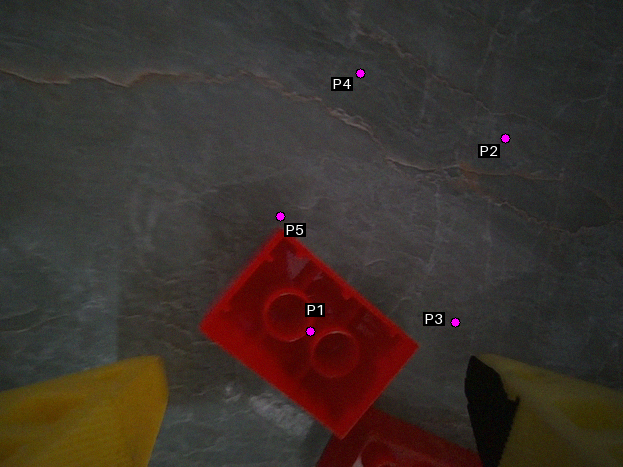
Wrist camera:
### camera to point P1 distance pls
102 millimetres.

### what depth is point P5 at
116 millimetres.

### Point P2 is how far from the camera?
125 millimetres.

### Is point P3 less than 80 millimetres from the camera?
No.

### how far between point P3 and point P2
63 millimetres.

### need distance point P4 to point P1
78 millimetres.

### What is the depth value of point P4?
117 millimetres.

